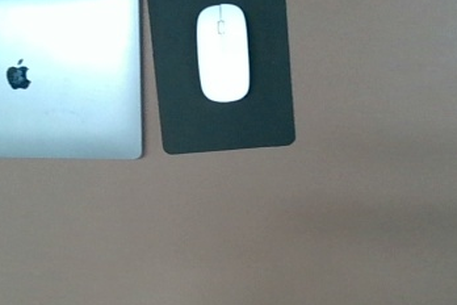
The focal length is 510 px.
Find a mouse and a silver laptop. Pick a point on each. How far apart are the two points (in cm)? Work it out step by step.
Mouse: at (219, 24), depth ≈ 59.5 cm
Silver laptop: at (16, 69), depth ≈ 62.2 cm
Offset across the image ≈ 25.4 cm
Depth offset = 62.2 - 59.5 = 2.7 cm
Total distance = √(offset across the image² + depth offset²) = √(25.4² + 2.7²) = 25.5 cm
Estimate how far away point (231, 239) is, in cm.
65.0
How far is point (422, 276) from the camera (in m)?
0.646
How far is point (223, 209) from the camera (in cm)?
64.4
